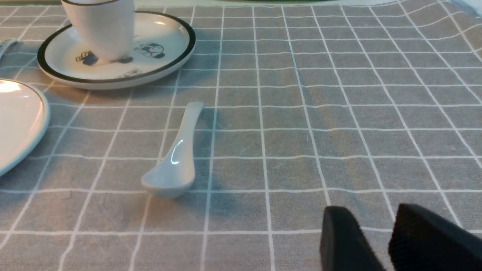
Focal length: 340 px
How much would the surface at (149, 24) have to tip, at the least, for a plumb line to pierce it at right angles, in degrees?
22
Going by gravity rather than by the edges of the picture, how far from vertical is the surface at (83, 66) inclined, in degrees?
87
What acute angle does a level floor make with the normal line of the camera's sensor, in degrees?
42
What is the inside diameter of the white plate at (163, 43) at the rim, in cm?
17.0
